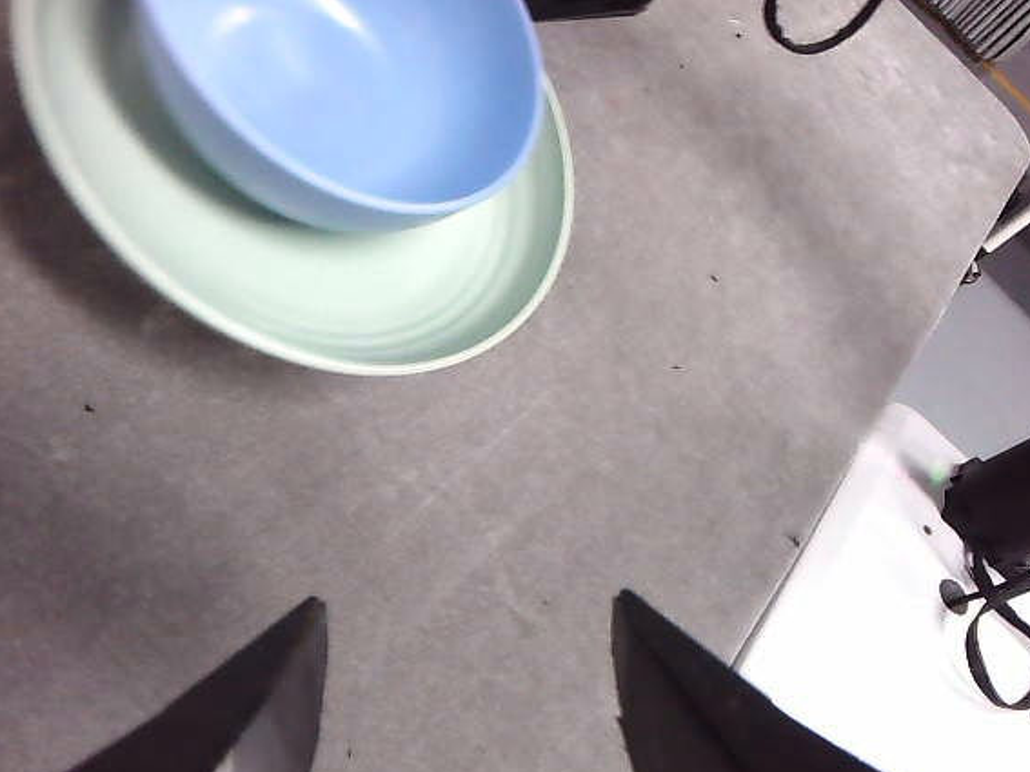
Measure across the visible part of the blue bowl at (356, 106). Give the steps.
Physical size ≈ 14.9 cm
Edge pixels: (168, 107), (540, 107)
Apparent size = 540 - 168 = 372 px
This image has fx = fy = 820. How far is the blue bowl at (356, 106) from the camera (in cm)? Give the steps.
Distance from the camera = focal length × physical size / apparent size = 820 × 14.9 / 372 = 32.8 cm
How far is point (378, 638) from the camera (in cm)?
30.7
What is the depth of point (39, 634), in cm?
26.1
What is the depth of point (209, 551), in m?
0.295
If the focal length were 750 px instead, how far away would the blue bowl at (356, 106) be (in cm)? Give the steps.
Distance from the camera = focal length × physical size / apparent size = 750 × 14.9 / 372 = 30.0 cm
